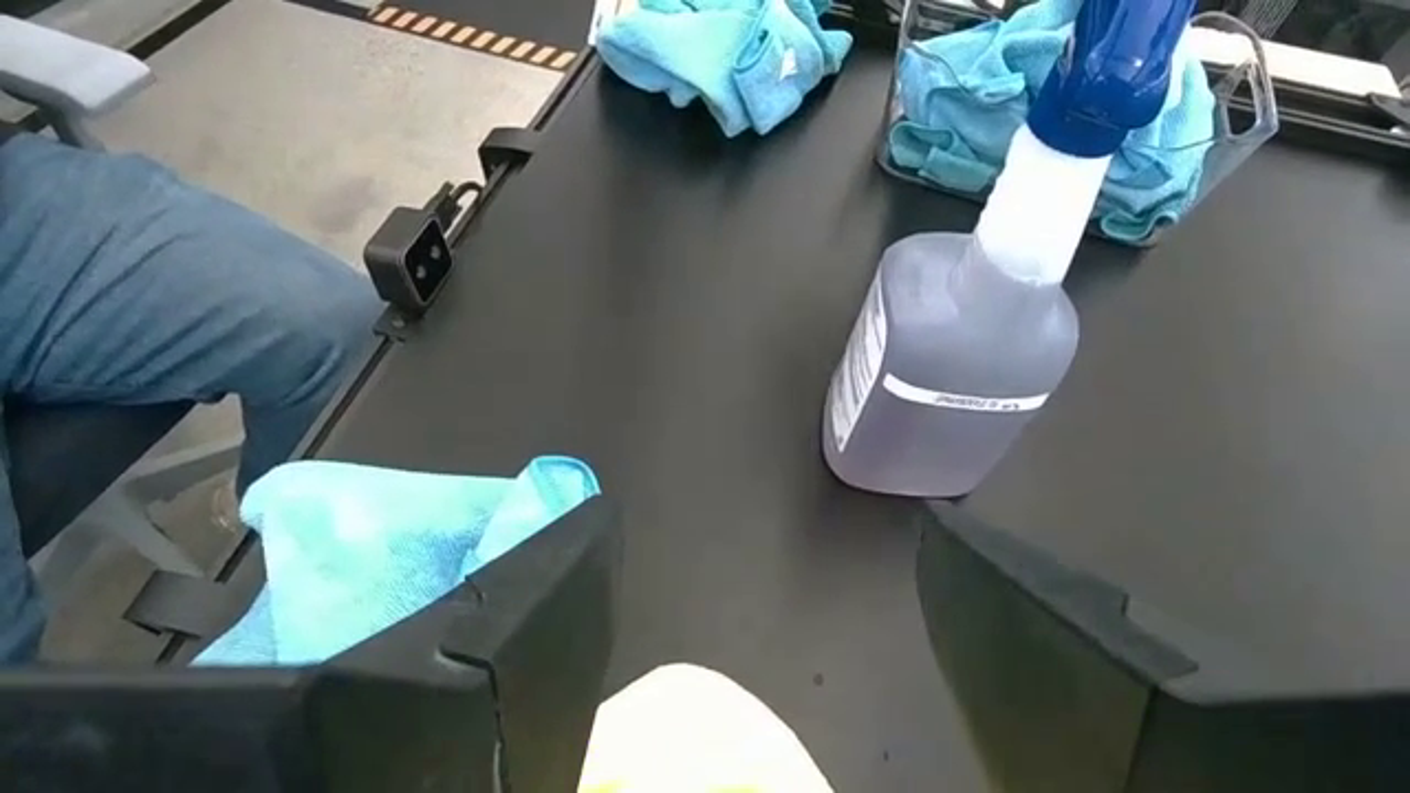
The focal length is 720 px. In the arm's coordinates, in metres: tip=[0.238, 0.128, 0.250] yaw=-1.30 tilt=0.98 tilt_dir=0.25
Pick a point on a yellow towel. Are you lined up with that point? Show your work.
Yellow towel: pixel (695, 739)
Spot straight below the gripper: (728, 729)
Gap right in the image ≈ -0.011 m
Gap up in the image ≈ -0.003 m
Image right, in the arm's axes = (cos(yaw), sin(yaw)) = (cos(-1.30), sin(-1.30)) = (0.267, -0.964)
Image up, in the arm's axes = (-sin(yaw), cos(yaw)) = (0.964, 0.267)
Move = gap right × image right + gap up × image up = -0.011 × (0.267, -0.964) + (-0.003) × (0.964, 0.267) = (-0.006, 0.010) m
New position = tip + move = (0.238, 0.128) + (-0.006, 0.010) = (0.232, 0.138) m
Length of the move = √((-0.006)² + 0.010²) = 0.012 m
Lined up (within 0.02 m)? 0.012 < 0.02, so yes
